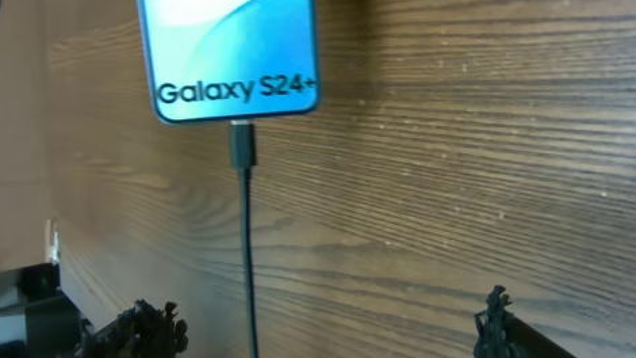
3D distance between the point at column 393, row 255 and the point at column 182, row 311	11.1 in
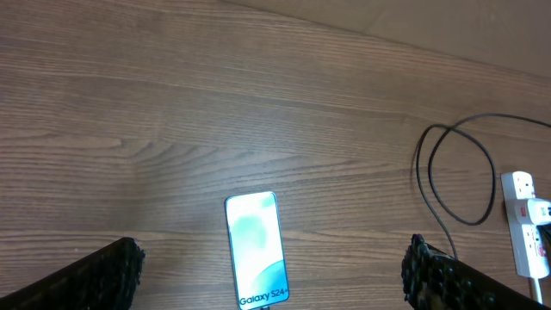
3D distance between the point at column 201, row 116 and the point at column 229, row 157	3.0 in
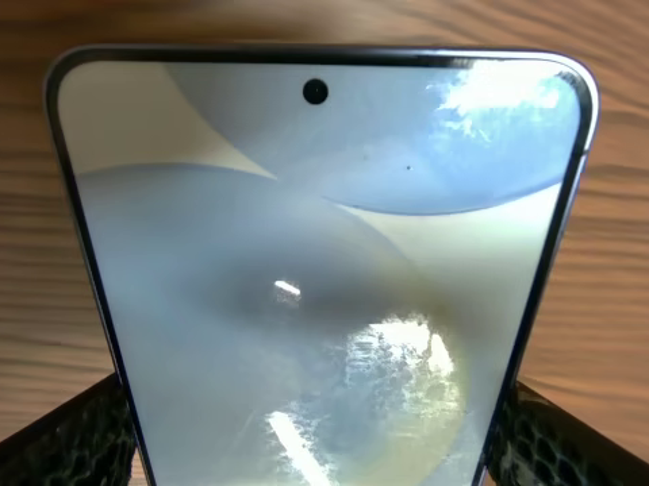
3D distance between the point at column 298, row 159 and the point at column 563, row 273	6.3 in
